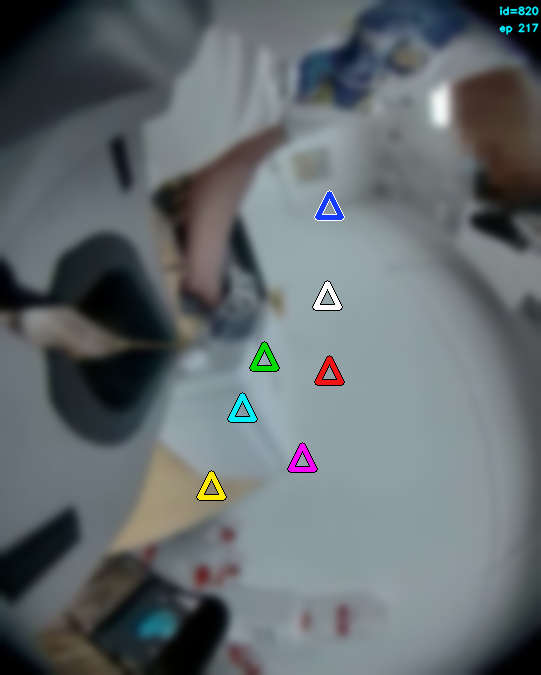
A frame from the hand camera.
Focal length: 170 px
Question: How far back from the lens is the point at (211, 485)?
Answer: Roughly 0.374 meters.

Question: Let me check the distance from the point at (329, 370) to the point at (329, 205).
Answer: I'd say 2.701 meters.

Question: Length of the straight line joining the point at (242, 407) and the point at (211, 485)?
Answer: Approximately 0.391 meters.

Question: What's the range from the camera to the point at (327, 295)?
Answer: Close to 1.384 meters.

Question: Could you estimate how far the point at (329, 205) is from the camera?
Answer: The camera is 2.320 meters from the point at (329, 205).

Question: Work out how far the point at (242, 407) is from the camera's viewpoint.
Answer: The depth is 0.203 meters.

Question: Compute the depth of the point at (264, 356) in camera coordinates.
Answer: It's 0.295 meters away.

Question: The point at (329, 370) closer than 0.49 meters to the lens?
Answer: nope

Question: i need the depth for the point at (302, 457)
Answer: Looks like 0.838 meters.

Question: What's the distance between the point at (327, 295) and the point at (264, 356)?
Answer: ~1.253 meters

